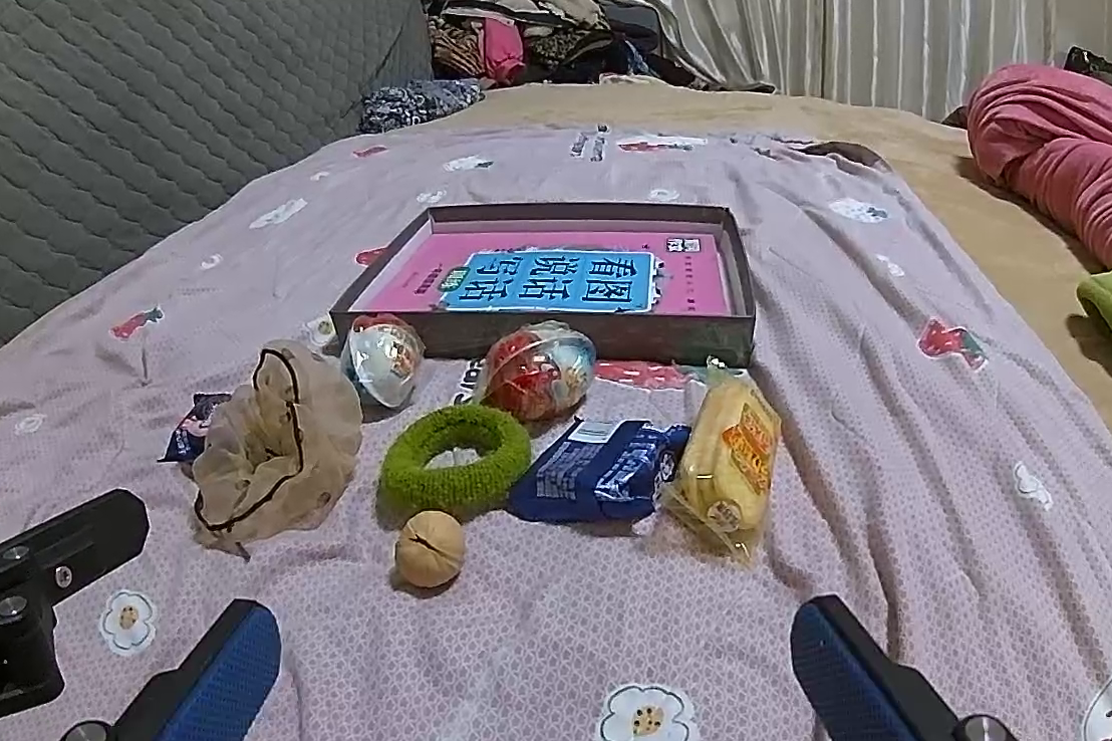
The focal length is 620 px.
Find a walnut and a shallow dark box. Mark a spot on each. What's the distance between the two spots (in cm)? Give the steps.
Walnut: at (428, 549), depth ≈ 24.3 cm
Shallow dark box: at (677, 337), depth ≈ 39.7 cm
Offset in the image plane ≈ 17.3 cm
Depth offset = 39.7 − 24.3 = 15.4 cm
Straight-line distance = √(offset in the image plane² + depth offset²) = √(17.3² + 15.4²) = 23.2 cm
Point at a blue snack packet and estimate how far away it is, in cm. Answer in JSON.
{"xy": [601, 484], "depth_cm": 26.4}
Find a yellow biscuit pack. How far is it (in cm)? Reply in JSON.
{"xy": [732, 467], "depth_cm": 25.5}
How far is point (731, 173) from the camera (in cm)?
69.3
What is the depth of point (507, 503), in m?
0.286
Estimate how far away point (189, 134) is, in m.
0.819
